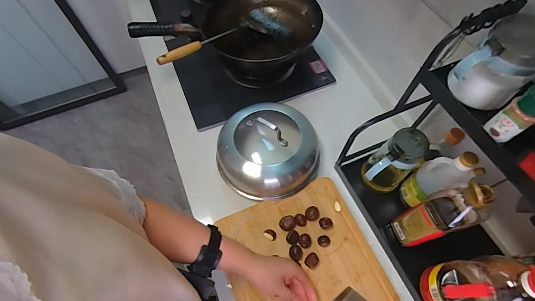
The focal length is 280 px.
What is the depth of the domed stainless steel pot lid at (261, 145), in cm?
67.8
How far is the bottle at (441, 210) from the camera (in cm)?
50.4
